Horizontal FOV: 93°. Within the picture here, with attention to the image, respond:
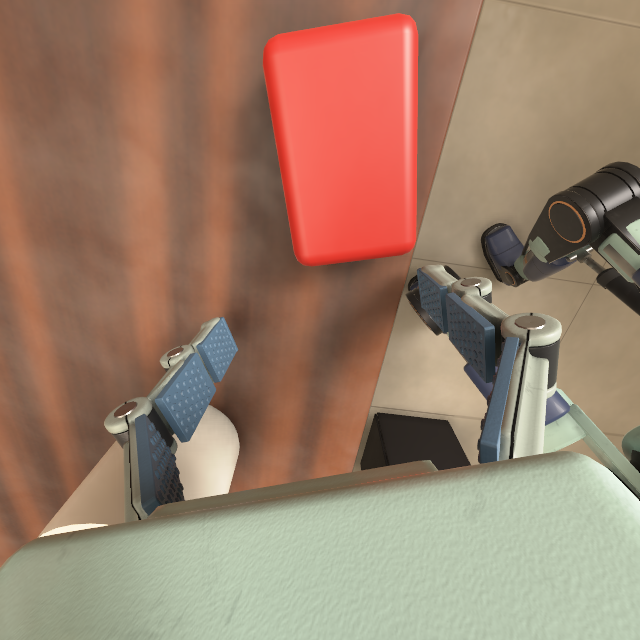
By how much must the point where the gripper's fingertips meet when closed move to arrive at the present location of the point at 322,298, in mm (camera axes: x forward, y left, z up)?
(18, -1, 13)

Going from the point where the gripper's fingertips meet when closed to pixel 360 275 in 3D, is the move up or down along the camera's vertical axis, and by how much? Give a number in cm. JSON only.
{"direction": "up", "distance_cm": 2.6}

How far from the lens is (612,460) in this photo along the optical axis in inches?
15.01

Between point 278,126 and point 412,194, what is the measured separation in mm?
62

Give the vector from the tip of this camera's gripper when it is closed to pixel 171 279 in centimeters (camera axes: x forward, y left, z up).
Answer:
(1.3, 9.2, 2.4)

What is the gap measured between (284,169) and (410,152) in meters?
0.053

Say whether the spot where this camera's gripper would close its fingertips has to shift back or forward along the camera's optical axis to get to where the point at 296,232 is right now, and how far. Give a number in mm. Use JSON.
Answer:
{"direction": "back", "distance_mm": 32}

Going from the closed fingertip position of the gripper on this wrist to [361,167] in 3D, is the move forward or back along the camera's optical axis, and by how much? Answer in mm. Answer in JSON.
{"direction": "back", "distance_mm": 45}

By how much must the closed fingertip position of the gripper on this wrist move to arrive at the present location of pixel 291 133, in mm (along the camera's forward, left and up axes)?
(-50, 12, 74)

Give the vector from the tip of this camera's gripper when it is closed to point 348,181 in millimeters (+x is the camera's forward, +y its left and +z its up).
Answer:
(-43, -11, 58)

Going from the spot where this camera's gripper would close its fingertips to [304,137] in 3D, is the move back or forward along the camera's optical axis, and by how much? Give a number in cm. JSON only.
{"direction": "back", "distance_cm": 5.0}

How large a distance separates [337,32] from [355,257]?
8.2 cm

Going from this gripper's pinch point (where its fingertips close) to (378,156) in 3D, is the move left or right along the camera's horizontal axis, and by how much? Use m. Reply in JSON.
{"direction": "right", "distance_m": 0.023}

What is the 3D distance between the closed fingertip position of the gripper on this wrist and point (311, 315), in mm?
24

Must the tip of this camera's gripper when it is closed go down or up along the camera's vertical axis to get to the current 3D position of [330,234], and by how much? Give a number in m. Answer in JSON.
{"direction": "up", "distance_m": 0.038}

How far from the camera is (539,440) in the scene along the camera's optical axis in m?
0.069

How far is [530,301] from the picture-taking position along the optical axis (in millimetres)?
994

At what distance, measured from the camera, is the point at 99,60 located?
0.453ft

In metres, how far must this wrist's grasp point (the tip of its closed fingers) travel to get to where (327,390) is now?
0.072

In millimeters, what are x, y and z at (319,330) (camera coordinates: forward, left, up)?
(198, 0, -7)
